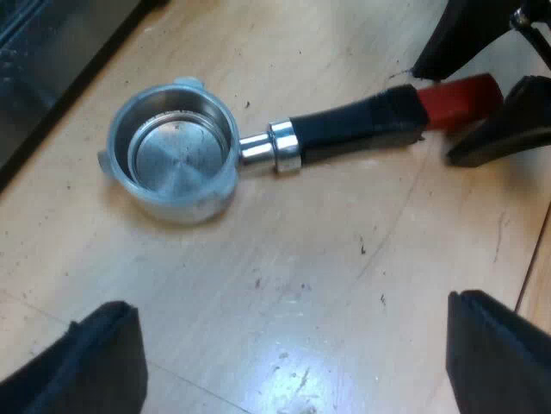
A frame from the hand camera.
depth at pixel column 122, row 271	255 millimeters
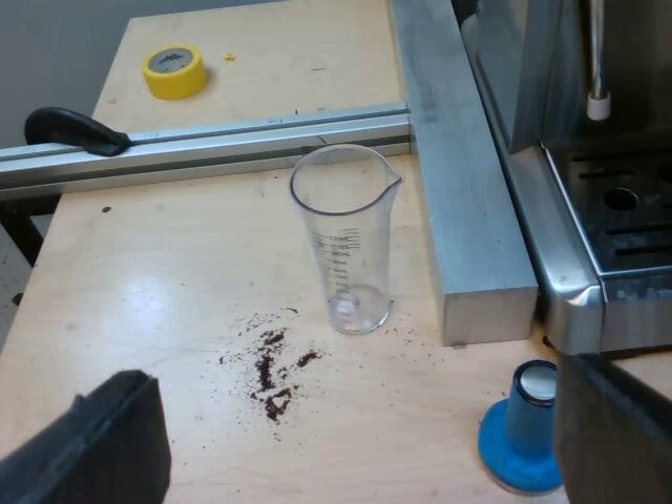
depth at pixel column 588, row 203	376 millimeters
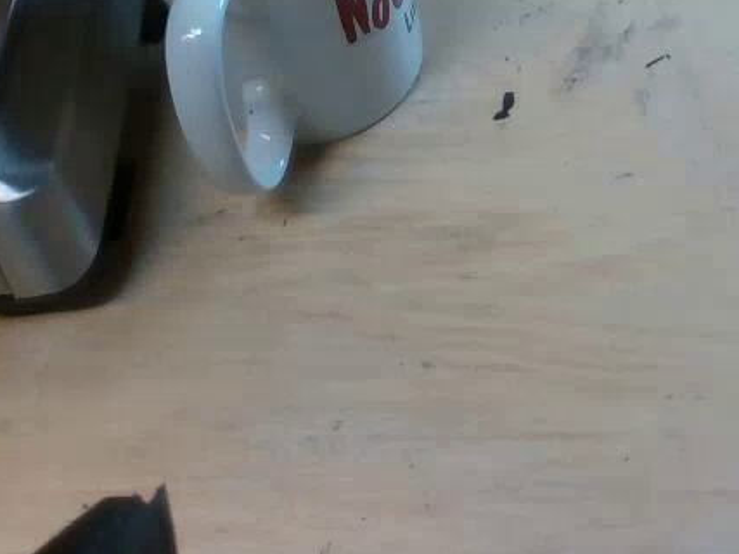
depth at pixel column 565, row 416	303 millimeters
